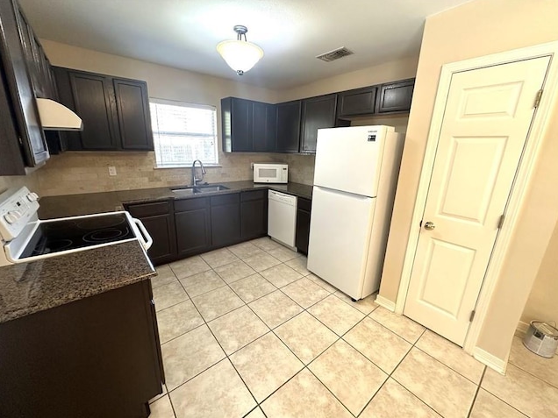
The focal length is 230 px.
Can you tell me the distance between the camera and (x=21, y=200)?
1408mm

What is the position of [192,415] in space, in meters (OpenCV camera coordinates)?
(-0.51, 1.22, 1.33)

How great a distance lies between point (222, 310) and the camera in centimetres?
217

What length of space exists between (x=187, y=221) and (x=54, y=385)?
82.7 inches

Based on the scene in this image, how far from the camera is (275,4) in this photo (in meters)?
1.66

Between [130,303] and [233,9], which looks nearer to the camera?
[130,303]

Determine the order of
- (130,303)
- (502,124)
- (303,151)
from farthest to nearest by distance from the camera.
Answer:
1. (303,151)
2. (502,124)
3. (130,303)

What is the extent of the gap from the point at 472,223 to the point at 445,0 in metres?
1.57

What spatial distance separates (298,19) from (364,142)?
1.15 m

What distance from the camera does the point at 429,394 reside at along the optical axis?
1474mm

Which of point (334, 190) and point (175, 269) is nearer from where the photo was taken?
point (334, 190)

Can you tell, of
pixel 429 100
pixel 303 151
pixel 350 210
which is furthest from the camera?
pixel 303 151

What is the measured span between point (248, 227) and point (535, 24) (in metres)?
3.33

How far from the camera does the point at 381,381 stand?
1546 mm

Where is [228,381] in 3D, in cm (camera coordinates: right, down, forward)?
(-34, 117, 153)

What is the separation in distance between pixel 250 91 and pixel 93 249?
11.3ft

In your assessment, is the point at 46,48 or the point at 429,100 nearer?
the point at 429,100

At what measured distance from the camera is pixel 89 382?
106 centimetres

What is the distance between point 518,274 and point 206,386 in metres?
2.23

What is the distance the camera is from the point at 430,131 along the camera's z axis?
1.78 metres

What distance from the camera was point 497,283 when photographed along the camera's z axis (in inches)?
63.8

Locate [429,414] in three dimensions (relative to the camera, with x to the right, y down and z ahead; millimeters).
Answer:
(910, 1246, 1364)

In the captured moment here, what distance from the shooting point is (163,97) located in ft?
10.1
